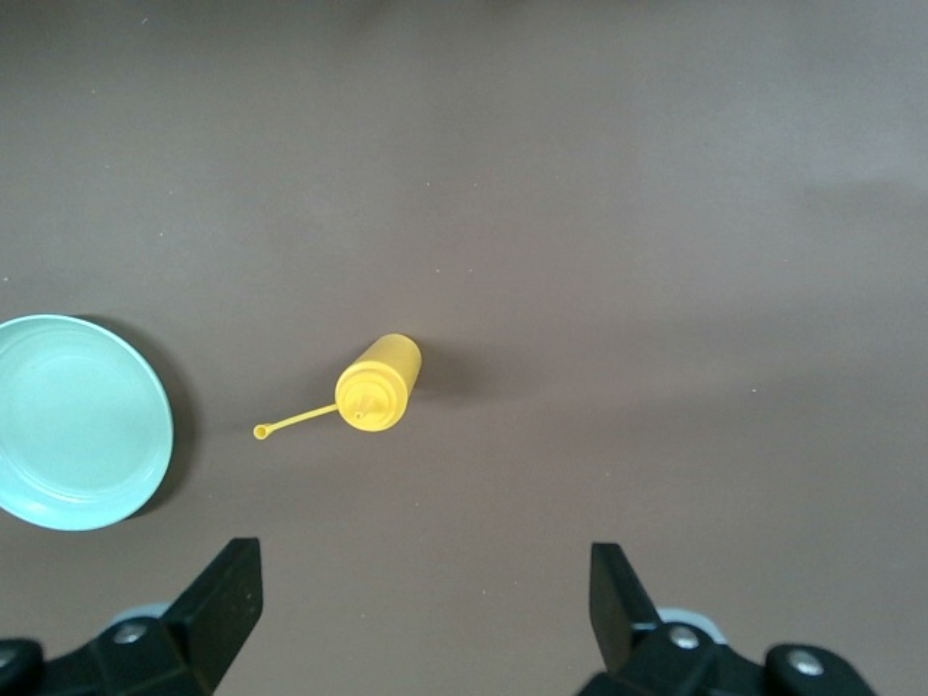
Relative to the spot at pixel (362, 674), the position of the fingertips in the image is higher.
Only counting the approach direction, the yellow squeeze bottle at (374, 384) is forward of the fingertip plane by 197 mm.
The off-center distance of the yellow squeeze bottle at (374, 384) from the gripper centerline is 46 mm left.
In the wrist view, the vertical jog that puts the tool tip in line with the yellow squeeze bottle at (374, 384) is 15 mm up.
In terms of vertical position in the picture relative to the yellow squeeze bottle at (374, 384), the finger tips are further down.
